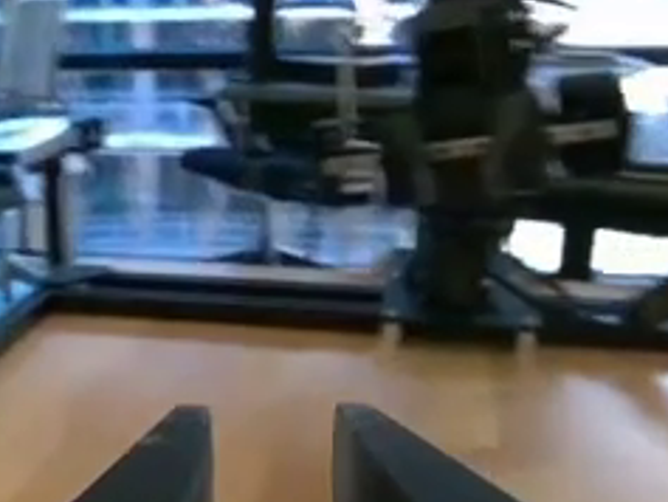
Of the spot at (598, 356) and the spot at (159, 74), the one sitting further away is the spot at (159, 74).
The depth at the spot at (548, 382) is 713mm.
Comparing how far the spot at (412, 415) and the spot at (133, 469) are from the camera, the nearer is the spot at (133, 469).
